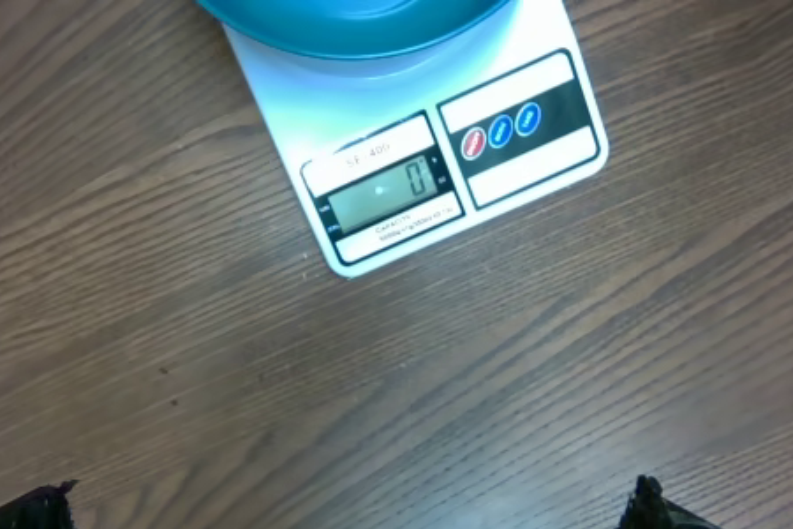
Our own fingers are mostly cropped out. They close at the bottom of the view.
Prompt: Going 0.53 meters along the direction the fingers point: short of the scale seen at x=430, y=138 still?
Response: no

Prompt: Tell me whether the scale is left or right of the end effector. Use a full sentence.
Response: With the gripper as reference, the scale sits to the right.

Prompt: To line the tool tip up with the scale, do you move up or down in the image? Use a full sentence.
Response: Per the wrist feed, pointing the jaws at the scale needs a move up.

